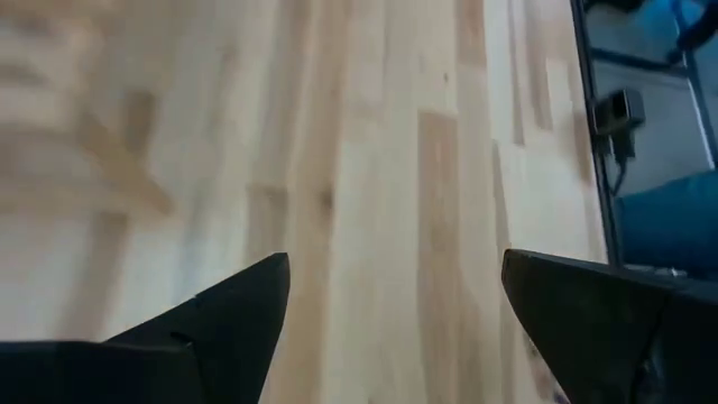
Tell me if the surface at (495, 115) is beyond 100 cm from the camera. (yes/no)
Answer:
No
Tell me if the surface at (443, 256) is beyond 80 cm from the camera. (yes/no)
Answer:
No
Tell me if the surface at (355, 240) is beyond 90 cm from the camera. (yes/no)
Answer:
No
